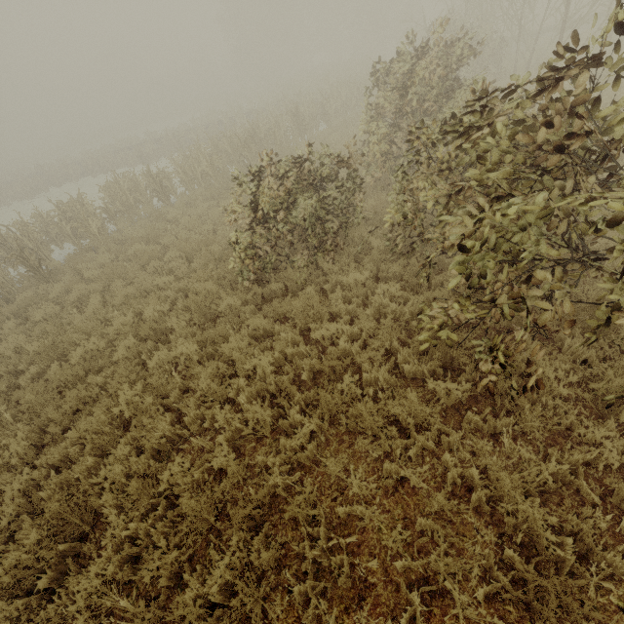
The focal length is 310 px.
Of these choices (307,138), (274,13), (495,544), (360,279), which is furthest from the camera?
(274,13)

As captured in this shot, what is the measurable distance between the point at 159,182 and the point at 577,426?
1606cm

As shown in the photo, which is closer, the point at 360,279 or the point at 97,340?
the point at 360,279

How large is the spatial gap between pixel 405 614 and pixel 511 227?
12.7 ft

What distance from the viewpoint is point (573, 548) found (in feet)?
9.03

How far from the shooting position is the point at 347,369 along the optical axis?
4871 mm

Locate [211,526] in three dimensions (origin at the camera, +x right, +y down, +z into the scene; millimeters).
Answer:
(-1280, 2727, 3957)

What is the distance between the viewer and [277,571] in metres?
3.45

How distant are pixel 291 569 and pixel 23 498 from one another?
415 cm

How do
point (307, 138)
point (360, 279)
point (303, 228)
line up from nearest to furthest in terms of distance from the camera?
1. point (360, 279)
2. point (303, 228)
3. point (307, 138)

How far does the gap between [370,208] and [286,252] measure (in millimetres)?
2579

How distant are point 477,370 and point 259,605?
3889mm

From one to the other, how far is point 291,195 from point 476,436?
5.46 metres

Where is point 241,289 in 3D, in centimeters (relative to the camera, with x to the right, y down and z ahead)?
(-169, -55, 745)

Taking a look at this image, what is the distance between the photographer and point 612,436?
337 cm

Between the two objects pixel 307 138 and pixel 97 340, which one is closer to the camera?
pixel 97 340

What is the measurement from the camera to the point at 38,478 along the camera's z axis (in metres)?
4.89

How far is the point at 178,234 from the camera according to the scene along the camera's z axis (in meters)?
10.3

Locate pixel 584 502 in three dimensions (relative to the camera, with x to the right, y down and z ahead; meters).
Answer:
(2.84, 1.99, 3.25)

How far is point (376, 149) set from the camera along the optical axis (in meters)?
8.80

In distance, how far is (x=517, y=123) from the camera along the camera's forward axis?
3.51 metres

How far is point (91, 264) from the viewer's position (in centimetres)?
1038

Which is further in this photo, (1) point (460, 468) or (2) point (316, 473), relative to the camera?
(2) point (316, 473)
